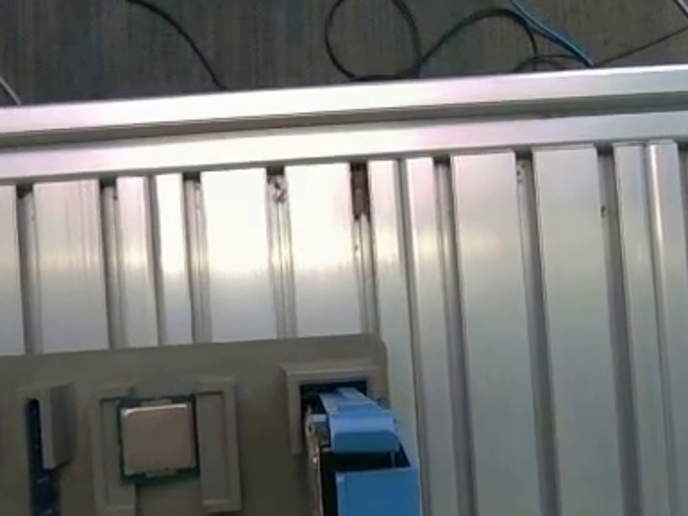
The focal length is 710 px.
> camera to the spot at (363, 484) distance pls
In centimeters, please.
17.3 cm
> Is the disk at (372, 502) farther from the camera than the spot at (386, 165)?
no
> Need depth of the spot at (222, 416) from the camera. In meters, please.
0.313 m
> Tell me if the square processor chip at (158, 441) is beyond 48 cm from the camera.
no
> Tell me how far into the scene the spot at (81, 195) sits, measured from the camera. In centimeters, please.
33.6 cm
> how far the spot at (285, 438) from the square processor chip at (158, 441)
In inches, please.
2.3 in
